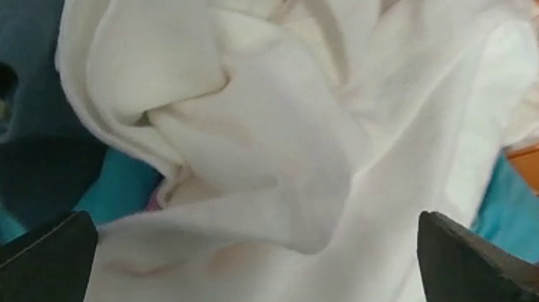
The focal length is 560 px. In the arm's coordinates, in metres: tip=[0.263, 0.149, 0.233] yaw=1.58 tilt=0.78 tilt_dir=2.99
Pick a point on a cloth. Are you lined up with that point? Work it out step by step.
Cloth: at (343, 73)
Spot straight below the gripper: (246, 209)
Offset right in the image ≈ 0.037 m
Offset up in the image ≈ 0.041 m
Image right, in the arm's axes = (cos(yaw), sin(yaw)) = (cos(1.58), sin(1.58)) = (-0.009, 1.000)
Image up, in the arm's axes = (-sin(yaw), cos(yaw)) = (-1.000, -0.009)
Move = offset right * image right + offset up * image up = 0.037 * (-0.009, 1.000) + 0.041 * (-1.000, -0.009) = (-0.041, 0.037) m
Target = tip + move = (0.263, 0.149) + (-0.041, 0.037) = (0.222, 0.186) m
Length of the move = sqrt((-0.041)^2 + 0.037^2) = 0.055 m
Lined up (within 0.02 m)? 0.055 >= 0.02, so no
